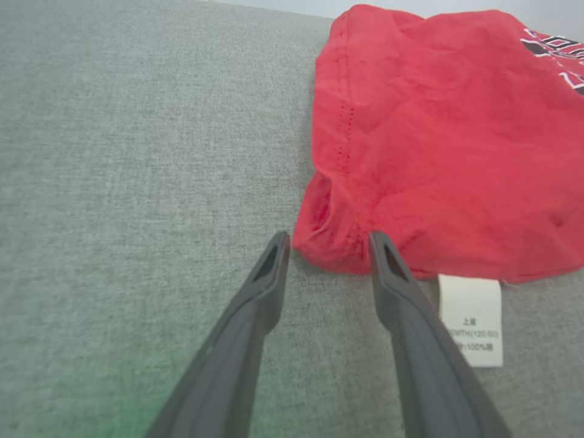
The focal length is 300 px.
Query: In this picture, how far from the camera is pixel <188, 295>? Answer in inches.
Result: 4.0 inches.
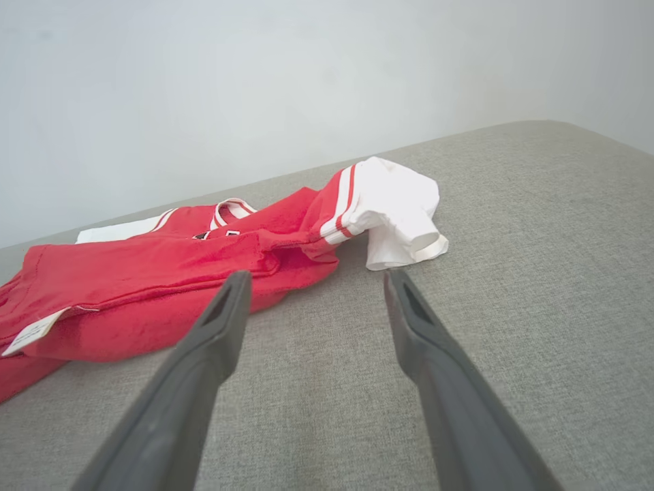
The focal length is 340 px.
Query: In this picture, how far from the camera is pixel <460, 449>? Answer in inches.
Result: 2.3 inches.
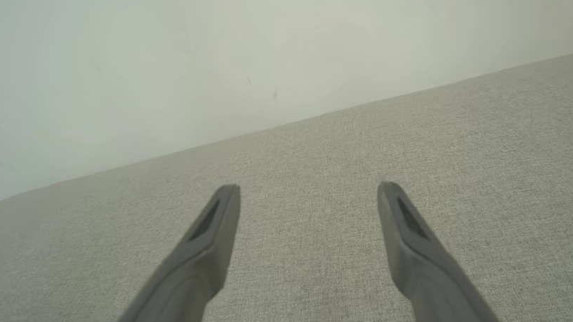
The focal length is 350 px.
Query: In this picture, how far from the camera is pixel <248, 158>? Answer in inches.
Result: 15.5 inches.
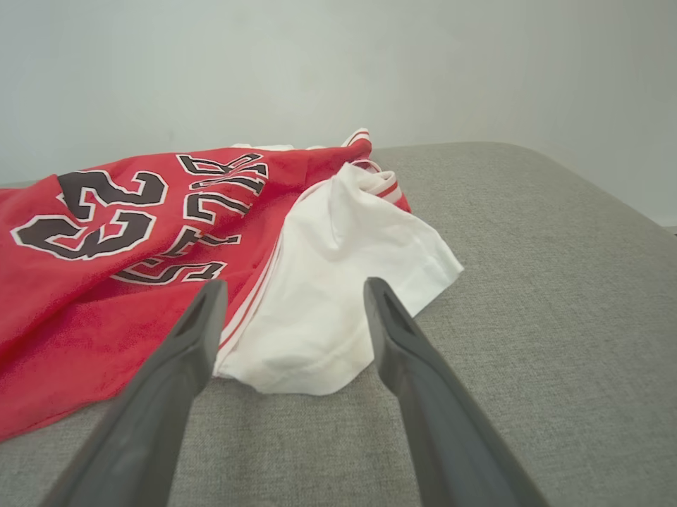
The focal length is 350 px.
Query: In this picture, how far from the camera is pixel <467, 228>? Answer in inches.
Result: 10.7 inches.
